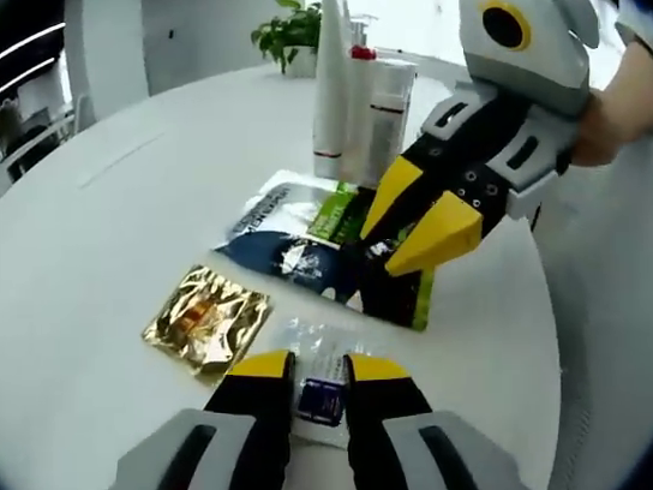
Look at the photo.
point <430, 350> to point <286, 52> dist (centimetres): 99
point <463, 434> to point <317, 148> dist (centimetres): 22
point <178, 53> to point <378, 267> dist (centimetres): 348
